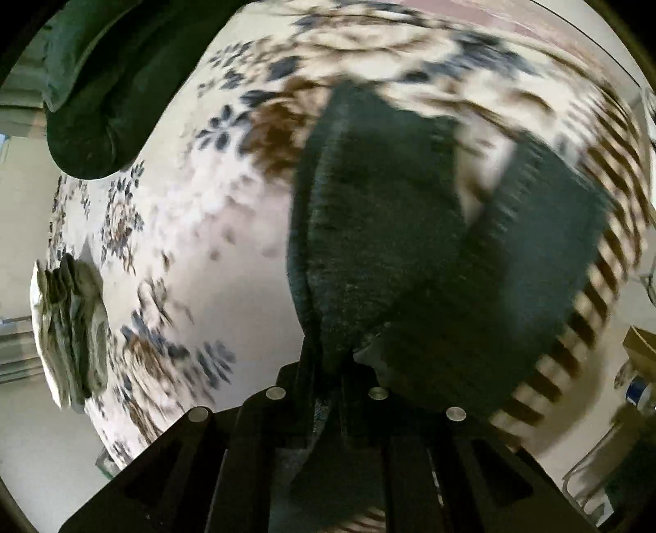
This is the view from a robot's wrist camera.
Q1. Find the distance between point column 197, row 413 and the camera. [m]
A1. 0.062 m

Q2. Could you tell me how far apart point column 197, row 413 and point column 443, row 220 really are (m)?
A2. 0.111 m

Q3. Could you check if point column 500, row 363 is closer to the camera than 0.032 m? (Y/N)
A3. N

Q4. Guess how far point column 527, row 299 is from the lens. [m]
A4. 0.078 m

